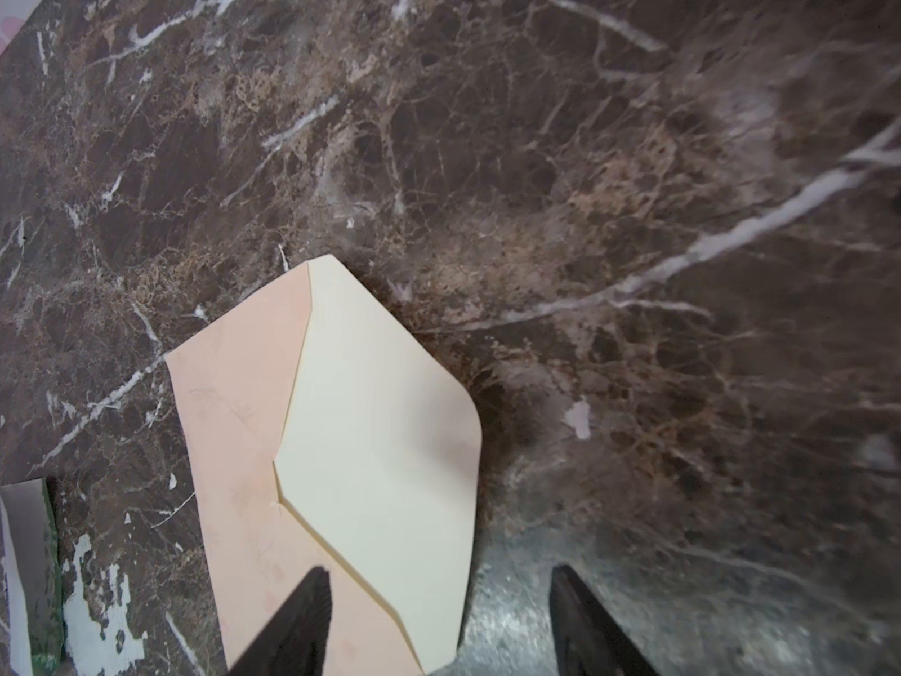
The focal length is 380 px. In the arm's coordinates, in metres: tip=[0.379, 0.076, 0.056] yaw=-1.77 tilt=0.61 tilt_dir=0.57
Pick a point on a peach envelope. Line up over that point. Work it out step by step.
Peach envelope: pixel (330, 426)
Spot straight below the gripper: (487, 488)
Error right in the image ≈ -0.069 m
Error up in the image ≈ 0.014 m
Image right, in the arm's axes = (cos(yaw), sin(yaw)) = (cos(-1.77), sin(-1.77)) = (-0.198, -0.980)
Image up, in the arm's axes = (-sin(yaw), cos(yaw)) = (0.980, -0.198)
Move = error right × image right + error up × image up = -0.069 × (-0.198, -0.980) + 0.014 × (0.980, -0.198) = (0.027, 0.065) m
Target = tip + move = (0.379, 0.076) + (0.027, 0.065) = (0.406, 0.141) m
Length of the move = √(0.027² + 0.065²) = 0.070 m
Lined up before moving (within 0.02 m)? 0.070 ≥ 0.02, so no
